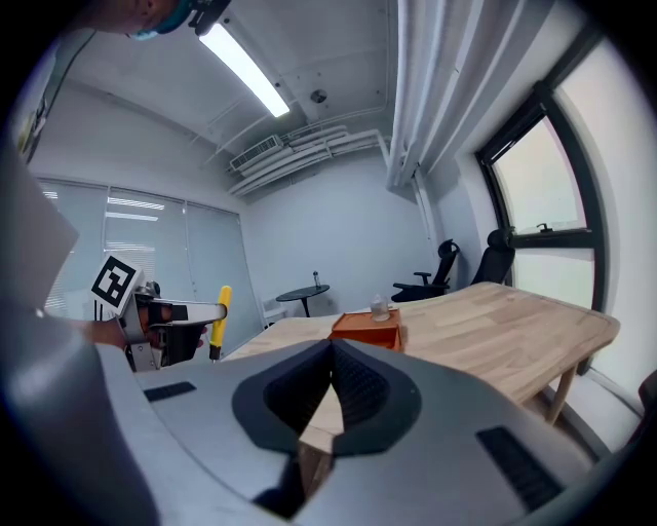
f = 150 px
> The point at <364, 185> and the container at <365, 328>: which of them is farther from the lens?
The point at <364, 185>, I'd say.
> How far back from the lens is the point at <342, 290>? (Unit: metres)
Somewhere near 2.45 m.
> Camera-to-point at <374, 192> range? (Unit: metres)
Maybe 2.24 m.
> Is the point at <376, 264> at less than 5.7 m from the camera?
yes
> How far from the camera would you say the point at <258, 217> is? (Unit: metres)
2.74 m.
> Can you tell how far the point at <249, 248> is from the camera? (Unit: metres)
Maybe 2.74 m.
